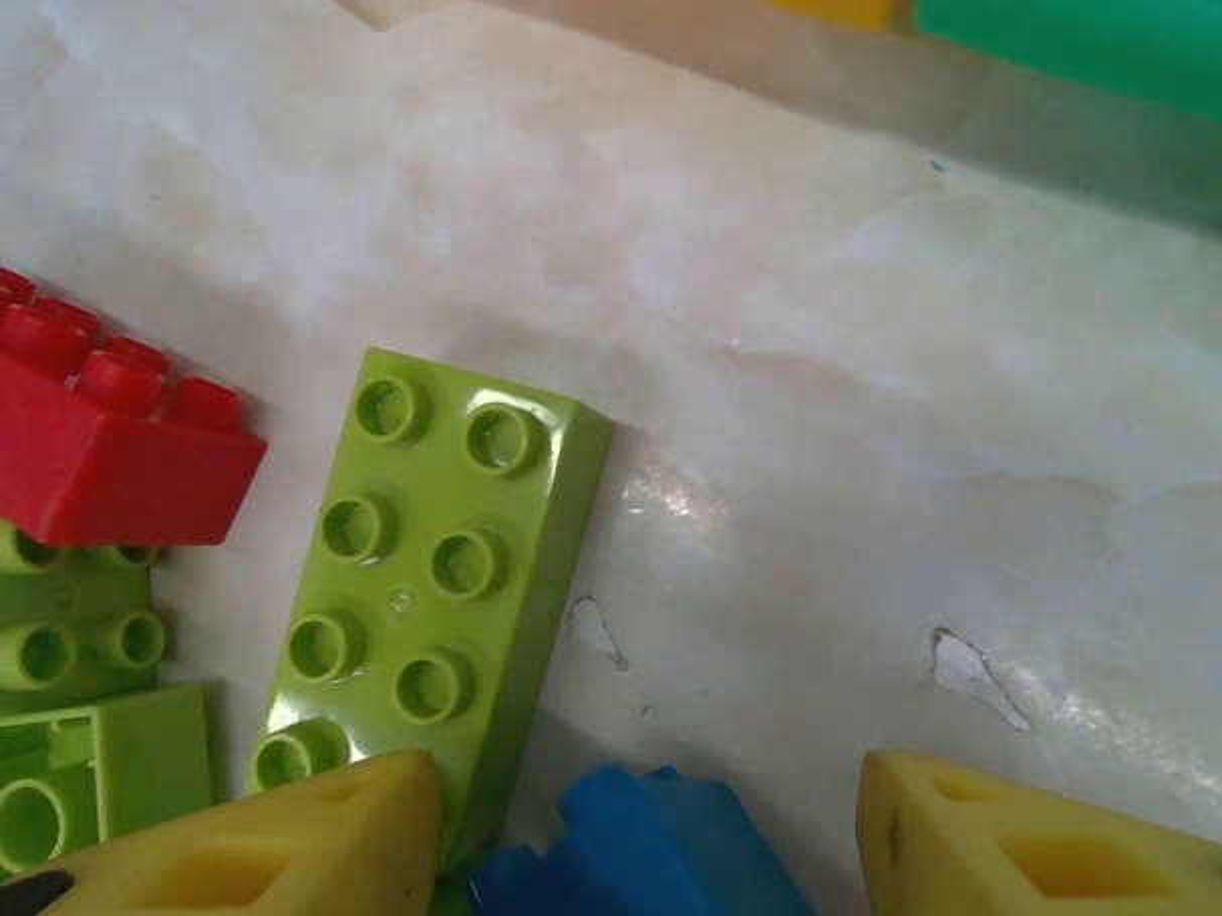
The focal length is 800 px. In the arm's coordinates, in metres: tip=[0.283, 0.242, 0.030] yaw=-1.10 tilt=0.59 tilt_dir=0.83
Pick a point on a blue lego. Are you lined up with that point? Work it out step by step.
Blue lego: at (665, 876)
Going straight down, the gripper lands at: (649, 790)
Error right in the picture ≈ 0.004 m
Error up in the picture ≈ -0.006 m
Picture right, in the arm's axes = (cos(yaw), sin(yaw)) = (cos(-1.10), sin(-1.10)) = (0.454, -0.891)
Picture up, in the arm's axes = (-sin(yaw), cos(yaw)) = (0.891, 0.454)
Move = error right × picture right + error up × picture up = 0.004 × (0.454, -0.891) + (-0.006) × (0.891, 0.454) = (-0.004, -0.006) m
New position = tip + move = (0.283, 0.242) + (-0.004, -0.006) = (0.279, 0.236) m
Distance to move = √((-0.004)² + (-0.006)²) = 0.007 m
Lined up (within 0.02 m)? 0.007 < 0.02, so yes
